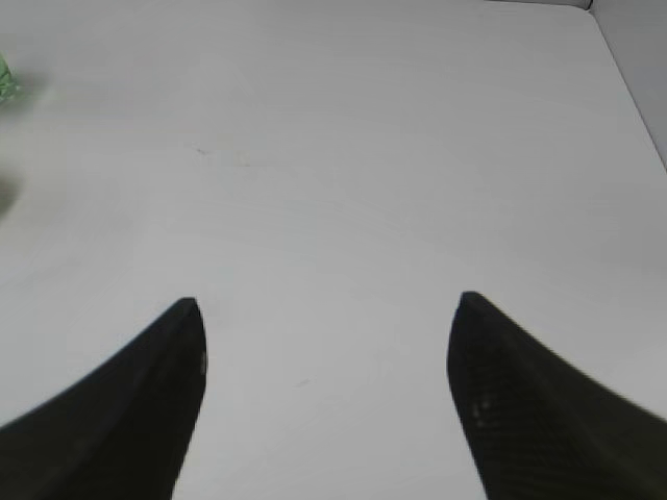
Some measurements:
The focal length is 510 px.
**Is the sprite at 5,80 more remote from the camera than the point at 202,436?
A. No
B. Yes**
B

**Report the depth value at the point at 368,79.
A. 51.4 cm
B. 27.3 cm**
A

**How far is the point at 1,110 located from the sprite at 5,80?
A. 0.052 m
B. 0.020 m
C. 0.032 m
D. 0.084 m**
C

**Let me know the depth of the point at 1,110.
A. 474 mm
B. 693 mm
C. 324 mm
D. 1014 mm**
A

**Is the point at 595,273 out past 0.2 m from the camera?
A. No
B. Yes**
B

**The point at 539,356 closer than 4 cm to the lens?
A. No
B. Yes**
A

